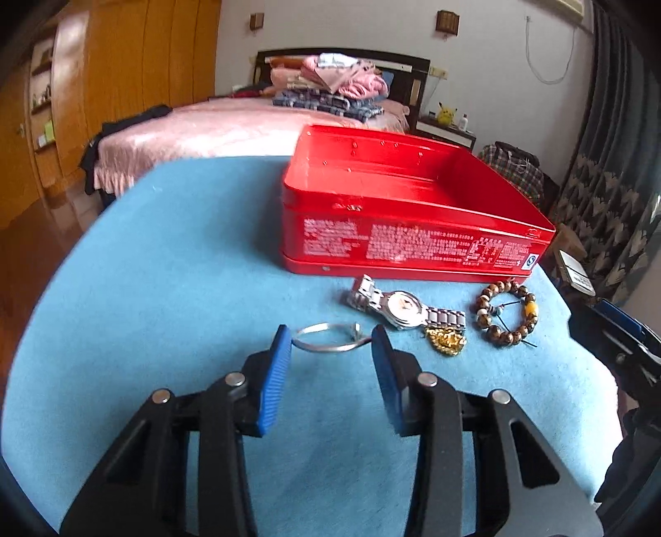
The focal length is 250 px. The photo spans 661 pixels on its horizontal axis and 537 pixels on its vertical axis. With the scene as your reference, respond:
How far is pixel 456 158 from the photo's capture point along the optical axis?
32.7 centimetres

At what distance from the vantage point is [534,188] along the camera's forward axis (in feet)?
4.950

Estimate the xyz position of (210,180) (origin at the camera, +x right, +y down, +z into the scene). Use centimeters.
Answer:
(-16.3, -12.2, 29.8)

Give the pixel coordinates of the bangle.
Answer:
(331,339)

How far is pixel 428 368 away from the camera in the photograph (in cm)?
13.8

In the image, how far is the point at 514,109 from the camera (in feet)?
4.680

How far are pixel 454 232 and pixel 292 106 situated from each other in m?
1.412

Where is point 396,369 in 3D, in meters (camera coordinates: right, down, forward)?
(0.023, 0.035, 0.082)

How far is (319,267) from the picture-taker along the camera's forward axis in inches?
7.14

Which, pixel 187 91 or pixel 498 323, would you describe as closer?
pixel 498 323

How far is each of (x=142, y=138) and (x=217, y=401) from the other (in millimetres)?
1118

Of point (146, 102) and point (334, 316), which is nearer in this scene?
point (334, 316)

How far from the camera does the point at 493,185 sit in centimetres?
25.9

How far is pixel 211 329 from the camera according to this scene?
0.468 feet

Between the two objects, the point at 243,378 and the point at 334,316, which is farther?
the point at 334,316

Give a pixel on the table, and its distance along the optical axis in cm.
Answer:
[165, 289], 15.9 cm

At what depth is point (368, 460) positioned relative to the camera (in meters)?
0.097

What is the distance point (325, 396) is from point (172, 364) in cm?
9.0

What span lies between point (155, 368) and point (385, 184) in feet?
1.072
